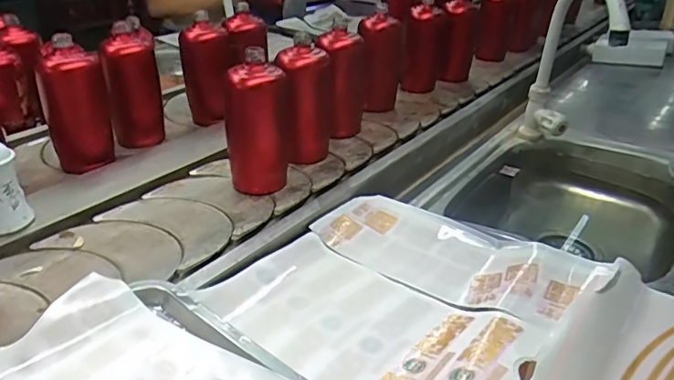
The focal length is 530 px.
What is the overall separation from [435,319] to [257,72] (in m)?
0.388

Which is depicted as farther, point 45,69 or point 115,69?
point 115,69

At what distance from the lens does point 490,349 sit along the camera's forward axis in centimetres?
46.9

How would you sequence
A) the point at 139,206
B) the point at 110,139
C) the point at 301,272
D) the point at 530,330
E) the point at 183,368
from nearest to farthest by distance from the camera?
the point at 183,368
the point at 530,330
the point at 301,272
the point at 139,206
the point at 110,139

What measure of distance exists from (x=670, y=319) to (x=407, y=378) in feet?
0.879

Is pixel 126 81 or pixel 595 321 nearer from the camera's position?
pixel 595 321

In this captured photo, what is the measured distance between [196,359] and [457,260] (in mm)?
330

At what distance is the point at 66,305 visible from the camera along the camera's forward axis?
0.466 metres

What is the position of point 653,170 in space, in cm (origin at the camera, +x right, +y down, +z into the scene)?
(54.7, -3.4, 92.4)

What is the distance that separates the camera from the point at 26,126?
918 millimetres

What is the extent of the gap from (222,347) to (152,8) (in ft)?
5.433

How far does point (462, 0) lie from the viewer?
1.285m

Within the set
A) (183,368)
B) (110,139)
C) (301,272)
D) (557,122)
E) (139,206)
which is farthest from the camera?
(557,122)

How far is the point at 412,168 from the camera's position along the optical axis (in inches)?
36.28

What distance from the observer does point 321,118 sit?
2.784 feet

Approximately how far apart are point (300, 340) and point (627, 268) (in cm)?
34.9

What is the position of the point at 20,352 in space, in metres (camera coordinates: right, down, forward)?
(-0.252, 0.129, 0.426)

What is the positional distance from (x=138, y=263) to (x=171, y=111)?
0.526 meters

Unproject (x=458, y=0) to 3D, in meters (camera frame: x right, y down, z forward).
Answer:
(0.296, -0.460, 1.296)

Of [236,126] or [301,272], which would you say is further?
[236,126]

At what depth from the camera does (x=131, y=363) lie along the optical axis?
1.432ft

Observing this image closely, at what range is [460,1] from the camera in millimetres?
1296

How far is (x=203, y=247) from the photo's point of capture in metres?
0.613
